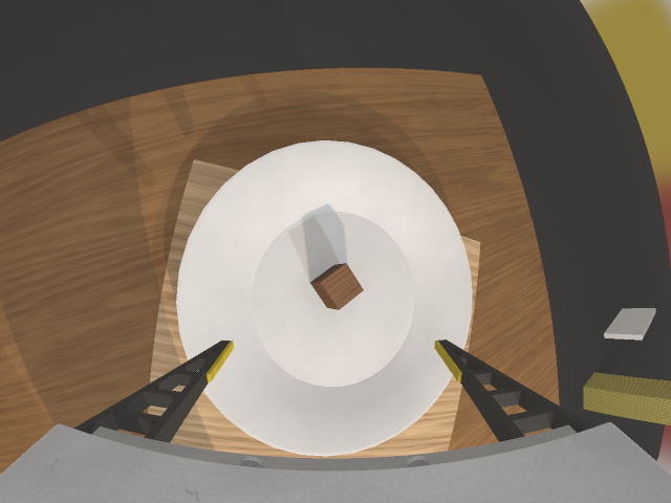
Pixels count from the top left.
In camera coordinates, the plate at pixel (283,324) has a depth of 215 mm.
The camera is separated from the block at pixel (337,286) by 208 mm.
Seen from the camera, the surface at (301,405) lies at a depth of 207 mm.
